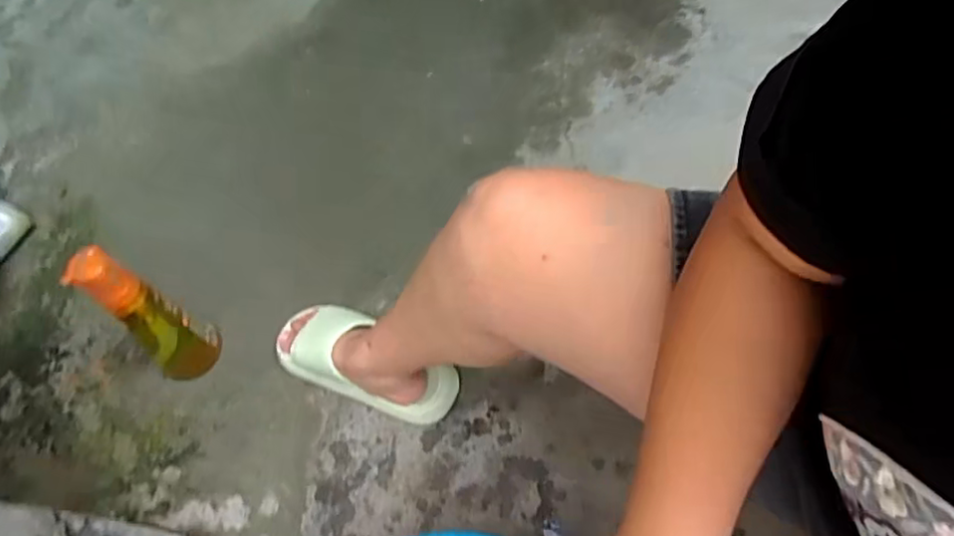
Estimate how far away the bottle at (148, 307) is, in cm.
79.9
